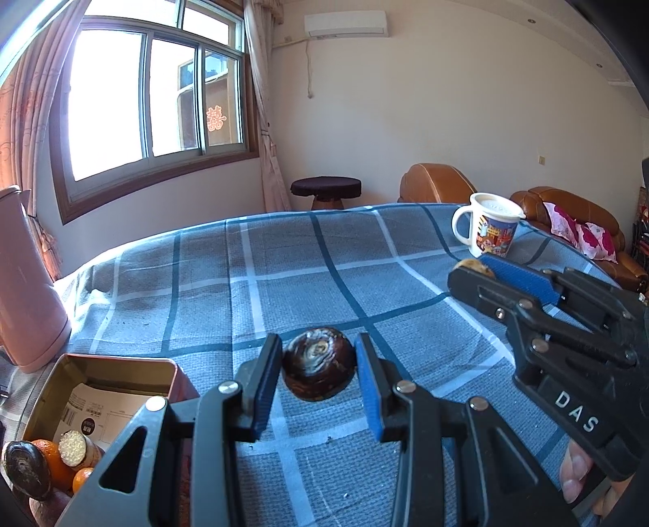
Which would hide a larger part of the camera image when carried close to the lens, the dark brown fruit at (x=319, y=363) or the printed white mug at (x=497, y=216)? the printed white mug
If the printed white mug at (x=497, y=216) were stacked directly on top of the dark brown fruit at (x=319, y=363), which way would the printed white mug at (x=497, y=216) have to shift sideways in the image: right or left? left
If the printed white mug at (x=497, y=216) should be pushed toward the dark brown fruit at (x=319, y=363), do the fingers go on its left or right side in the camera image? right
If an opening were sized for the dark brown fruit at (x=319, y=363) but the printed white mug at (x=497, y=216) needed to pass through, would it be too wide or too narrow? too narrow
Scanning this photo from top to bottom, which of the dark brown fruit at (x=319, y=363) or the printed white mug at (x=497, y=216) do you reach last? the dark brown fruit
